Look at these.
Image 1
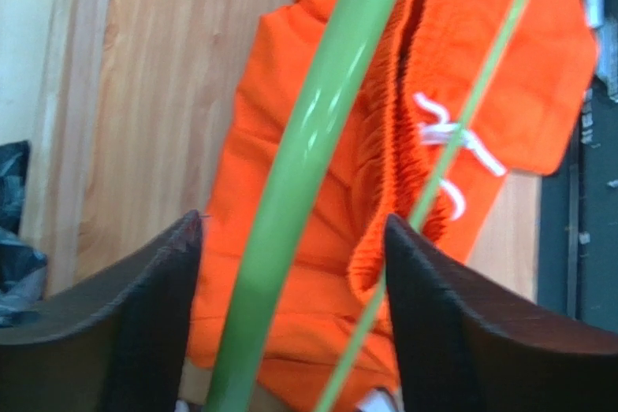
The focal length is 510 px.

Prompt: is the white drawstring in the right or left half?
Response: Right

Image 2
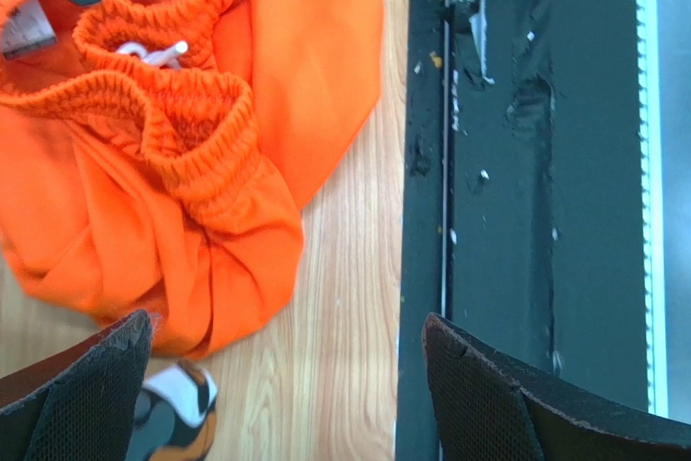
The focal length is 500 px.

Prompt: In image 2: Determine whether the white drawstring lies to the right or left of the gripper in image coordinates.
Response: Left

